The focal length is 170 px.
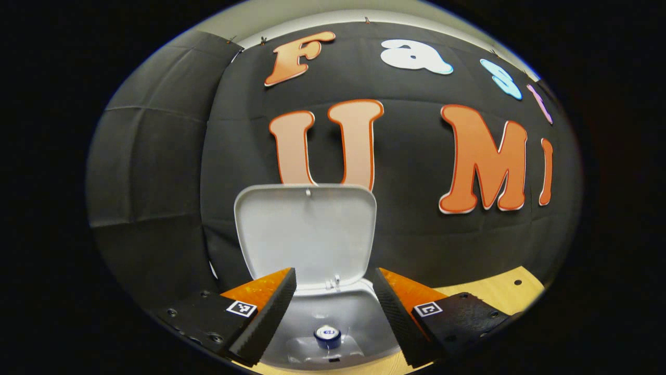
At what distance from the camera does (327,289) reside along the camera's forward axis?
10.06 inches

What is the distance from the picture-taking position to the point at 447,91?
31.3 cm

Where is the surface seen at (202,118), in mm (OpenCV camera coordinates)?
(-555, -351, 472)

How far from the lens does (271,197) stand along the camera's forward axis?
20.9 centimetres

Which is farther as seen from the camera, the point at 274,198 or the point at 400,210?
the point at 400,210

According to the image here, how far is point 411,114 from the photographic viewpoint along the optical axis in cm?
35.2

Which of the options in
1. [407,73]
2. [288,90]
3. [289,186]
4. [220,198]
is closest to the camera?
[289,186]

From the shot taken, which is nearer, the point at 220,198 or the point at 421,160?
the point at 421,160

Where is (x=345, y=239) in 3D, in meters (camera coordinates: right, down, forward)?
(0.019, 0.084, 0.249)

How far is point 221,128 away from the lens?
498 millimetres

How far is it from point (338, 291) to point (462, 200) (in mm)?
392

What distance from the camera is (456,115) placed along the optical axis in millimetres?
310

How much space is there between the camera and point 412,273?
0.431 metres

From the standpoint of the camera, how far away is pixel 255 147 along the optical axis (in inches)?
19.59

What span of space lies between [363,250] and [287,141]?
38.9 centimetres

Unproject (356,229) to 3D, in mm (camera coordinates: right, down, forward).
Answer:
(34, 67, 249)

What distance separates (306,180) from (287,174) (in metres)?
0.066

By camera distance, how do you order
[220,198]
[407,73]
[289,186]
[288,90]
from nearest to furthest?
[289,186] → [407,73] → [288,90] → [220,198]

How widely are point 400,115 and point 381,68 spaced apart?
0.210 metres

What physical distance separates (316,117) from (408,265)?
565mm

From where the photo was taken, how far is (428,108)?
33.6cm

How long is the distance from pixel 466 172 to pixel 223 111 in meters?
0.872

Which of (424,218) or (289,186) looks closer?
(289,186)
